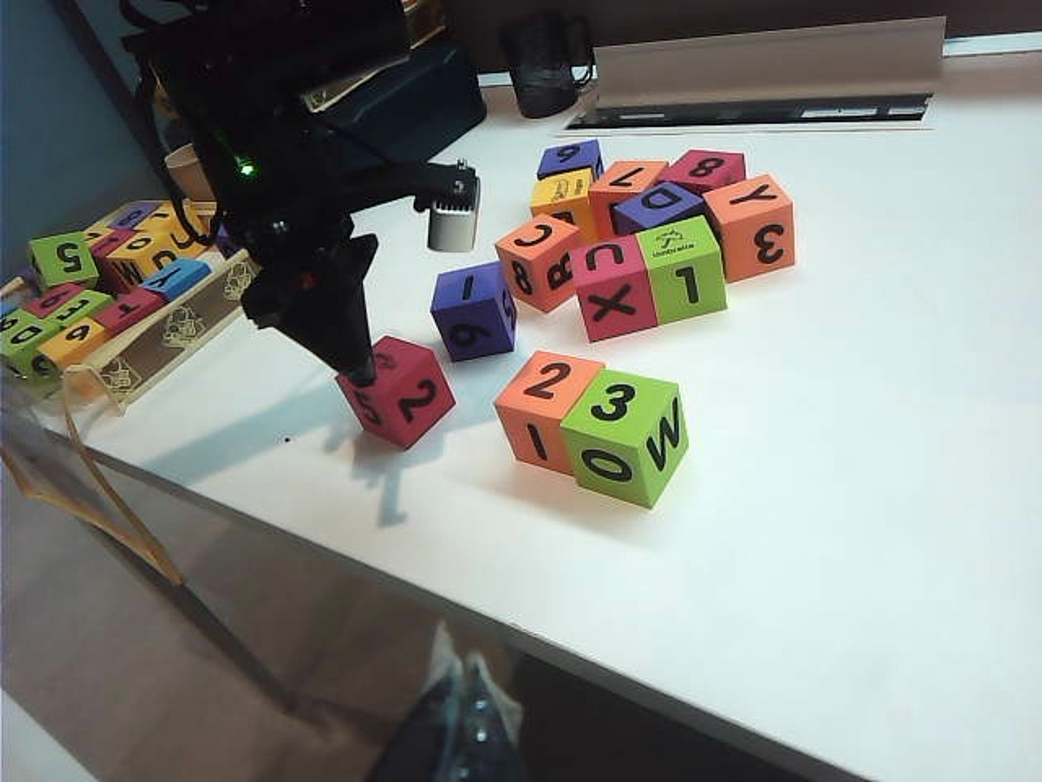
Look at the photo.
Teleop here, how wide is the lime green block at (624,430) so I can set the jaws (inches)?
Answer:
~2.8 inches.
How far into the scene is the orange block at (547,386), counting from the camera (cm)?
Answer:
~43.3 centimeters.
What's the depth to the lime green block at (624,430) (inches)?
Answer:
~15.3 inches.
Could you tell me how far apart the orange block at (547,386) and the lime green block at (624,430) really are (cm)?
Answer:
~6.3 centimeters.
